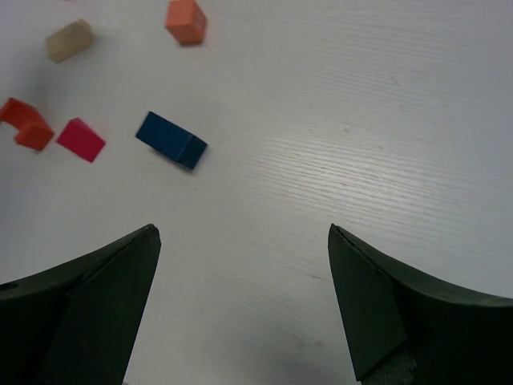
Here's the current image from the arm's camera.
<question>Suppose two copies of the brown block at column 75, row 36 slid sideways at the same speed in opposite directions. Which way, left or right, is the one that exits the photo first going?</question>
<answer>Left</answer>
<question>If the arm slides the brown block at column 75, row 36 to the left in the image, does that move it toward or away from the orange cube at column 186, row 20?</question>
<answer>Away from</answer>
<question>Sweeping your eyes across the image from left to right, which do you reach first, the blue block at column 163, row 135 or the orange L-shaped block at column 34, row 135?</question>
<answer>The orange L-shaped block</answer>
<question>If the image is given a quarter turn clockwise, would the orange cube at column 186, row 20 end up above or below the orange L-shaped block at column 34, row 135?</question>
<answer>Below</answer>
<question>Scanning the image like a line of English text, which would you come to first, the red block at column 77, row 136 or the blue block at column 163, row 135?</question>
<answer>The red block</answer>
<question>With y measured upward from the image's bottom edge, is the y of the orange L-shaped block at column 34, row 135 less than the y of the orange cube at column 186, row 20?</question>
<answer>Yes</answer>
